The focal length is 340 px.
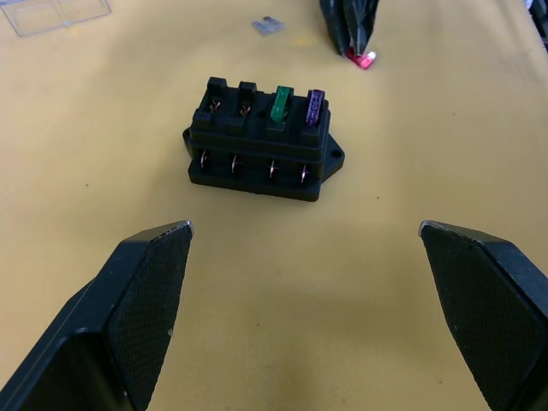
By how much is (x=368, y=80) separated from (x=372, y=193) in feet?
0.274

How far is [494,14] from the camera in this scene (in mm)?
242

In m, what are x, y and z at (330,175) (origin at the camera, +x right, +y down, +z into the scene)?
(0.027, -0.015, 0.163)

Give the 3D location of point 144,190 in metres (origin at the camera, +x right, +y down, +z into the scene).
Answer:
(-0.062, -0.007, 0.161)

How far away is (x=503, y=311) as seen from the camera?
0.211 ft

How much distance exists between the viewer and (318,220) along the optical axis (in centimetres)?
15.1

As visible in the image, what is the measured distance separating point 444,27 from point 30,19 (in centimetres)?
29.0

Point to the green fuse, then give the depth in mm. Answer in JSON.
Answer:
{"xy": [278, 104], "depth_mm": 145}

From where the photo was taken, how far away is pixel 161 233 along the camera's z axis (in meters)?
0.084

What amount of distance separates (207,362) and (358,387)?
0.052 m

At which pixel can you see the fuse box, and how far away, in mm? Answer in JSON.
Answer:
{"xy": [259, 139], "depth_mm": 144}

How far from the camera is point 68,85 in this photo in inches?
7.91

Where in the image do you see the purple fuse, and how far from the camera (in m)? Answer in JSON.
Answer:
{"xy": [314, 108], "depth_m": 0.143}

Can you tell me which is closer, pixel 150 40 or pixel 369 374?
pixel 369 374

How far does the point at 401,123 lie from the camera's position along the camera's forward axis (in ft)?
0.597

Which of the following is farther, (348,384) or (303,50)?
(303,50)

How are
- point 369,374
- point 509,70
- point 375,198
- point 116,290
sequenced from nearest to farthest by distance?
point 116,290 → point 369,374 → point 375,198 → point 509,70

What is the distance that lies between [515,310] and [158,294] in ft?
0.235

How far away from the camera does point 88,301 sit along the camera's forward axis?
6.0 centimetres

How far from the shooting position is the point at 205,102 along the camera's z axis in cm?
15.5
